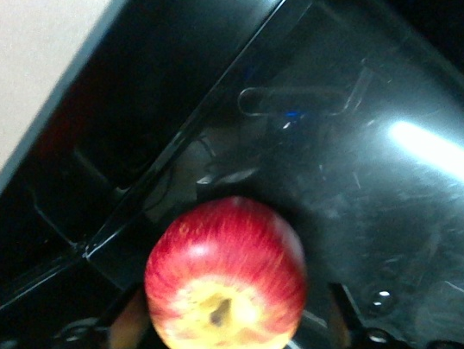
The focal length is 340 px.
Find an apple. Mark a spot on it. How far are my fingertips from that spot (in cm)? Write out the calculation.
Where the fingertips would meet: pixel (237, 305), depth ≈ 16.4 cm
Apple: pixel (225, 276), depth ≈ 11.7 cm
Ahead = object depth − fingertip depth = 11.7 − 16.4 = -4.7 cm
Right of the fingertips ≈ -0.1 cm
Down from the fingertips ≈ -2.8 cm
Straight-line distance = √(ahead² + right² + down²) = √((-4.7)² + (-0.1)² + (-2.8)²) = 5.5 cm
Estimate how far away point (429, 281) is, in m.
0.182
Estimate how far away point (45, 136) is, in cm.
8.8
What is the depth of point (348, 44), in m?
0.160
